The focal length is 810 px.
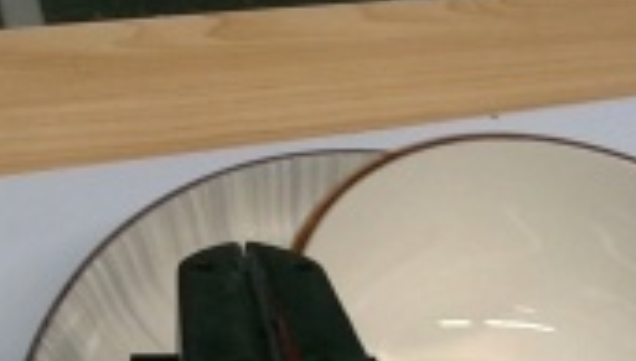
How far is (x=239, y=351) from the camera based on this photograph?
0.086 meters

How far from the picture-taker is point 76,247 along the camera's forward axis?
0.246m

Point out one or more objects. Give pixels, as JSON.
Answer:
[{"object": "saucer", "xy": [109, 333]}]

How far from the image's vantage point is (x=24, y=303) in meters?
0.225

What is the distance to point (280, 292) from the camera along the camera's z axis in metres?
0.101

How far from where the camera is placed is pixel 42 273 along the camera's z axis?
0.770 feet
